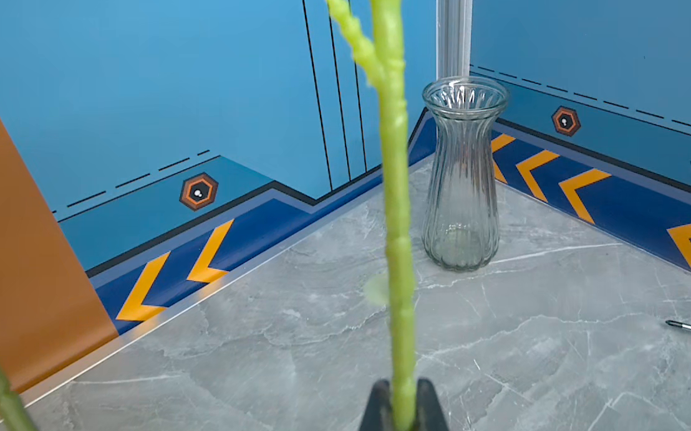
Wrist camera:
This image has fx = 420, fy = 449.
Depth of the surface at (105, 379) from the viewer? Reply in plain English.
Answer:
That's 501 mm.
Of the surface at (588, 250) and the surface at (555, 355), which lies nearer to the camera? Reply in plain English.
Answer:
Going with the surface at (555, 355).
Work out how far the surface at (555, 355) is from the surface at (669, 28). Reply in plain English.
Answer:
Just about 386 mm.
Which is closer: the surface at (534, 323), the surface at (391, 426)? Reply in plain English.
Answer:
The nearer one is the surface at (391, 426).
